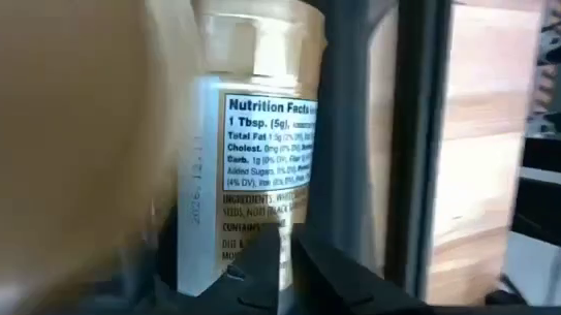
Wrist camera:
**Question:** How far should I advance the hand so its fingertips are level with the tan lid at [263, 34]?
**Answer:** 1.9 cm

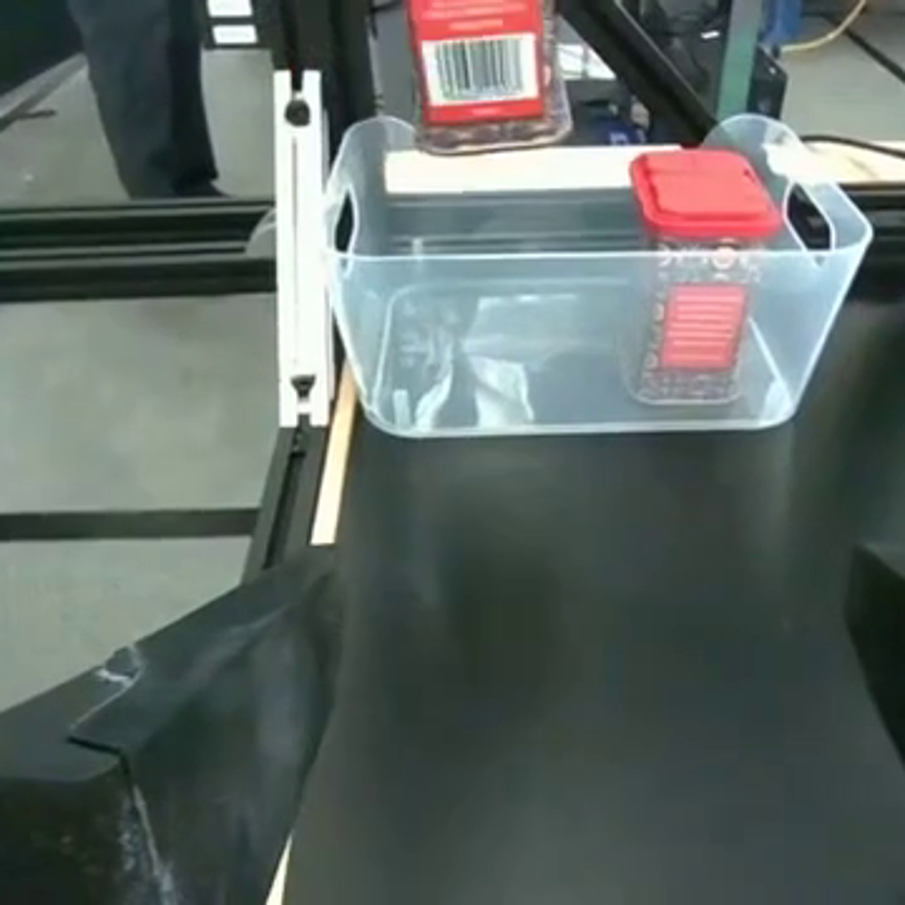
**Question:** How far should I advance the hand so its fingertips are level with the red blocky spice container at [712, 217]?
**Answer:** 20.4 cm

